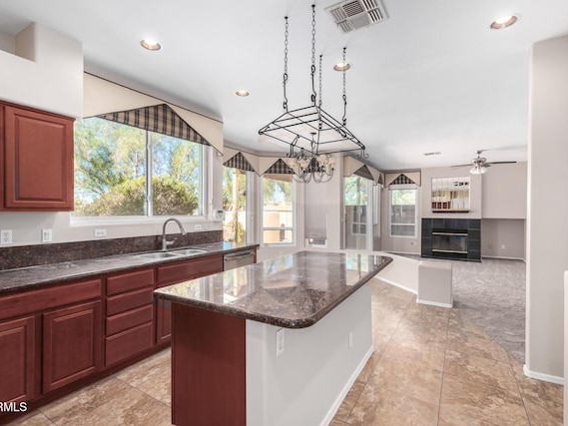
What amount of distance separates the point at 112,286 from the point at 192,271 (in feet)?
2.67

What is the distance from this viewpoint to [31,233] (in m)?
2.31

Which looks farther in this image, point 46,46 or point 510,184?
point 510,184

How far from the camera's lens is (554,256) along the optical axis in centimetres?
237

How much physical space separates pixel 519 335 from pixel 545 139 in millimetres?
2174

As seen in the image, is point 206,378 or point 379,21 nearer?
point 206,378

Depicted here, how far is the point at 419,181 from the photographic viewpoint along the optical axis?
8681 millimetres

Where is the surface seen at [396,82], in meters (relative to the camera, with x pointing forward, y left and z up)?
(3.07, -1.14, 1.32)

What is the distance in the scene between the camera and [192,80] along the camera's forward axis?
301 centimetres

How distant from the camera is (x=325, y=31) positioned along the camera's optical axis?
219 centimetres

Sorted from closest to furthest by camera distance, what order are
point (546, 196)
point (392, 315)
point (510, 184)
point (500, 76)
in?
point (546, 196), point (500, 76), point (392, 315), point (510, 184)

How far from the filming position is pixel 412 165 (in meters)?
8.14

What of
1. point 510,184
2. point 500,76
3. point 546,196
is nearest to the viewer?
point 546,196

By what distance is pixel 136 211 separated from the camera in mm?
3281

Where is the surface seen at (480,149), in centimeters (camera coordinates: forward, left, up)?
(620, -397, 130)

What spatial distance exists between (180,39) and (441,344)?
3.67m

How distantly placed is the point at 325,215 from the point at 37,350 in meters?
5.09

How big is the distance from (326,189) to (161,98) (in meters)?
3.81

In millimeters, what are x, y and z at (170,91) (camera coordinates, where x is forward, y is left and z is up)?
(3253, 1251, 1335)

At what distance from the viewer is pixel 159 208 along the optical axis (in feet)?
11.6

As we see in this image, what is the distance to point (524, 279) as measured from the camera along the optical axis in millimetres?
5930

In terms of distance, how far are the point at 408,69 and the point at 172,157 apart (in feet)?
9.05

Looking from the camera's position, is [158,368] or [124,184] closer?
[158,368]
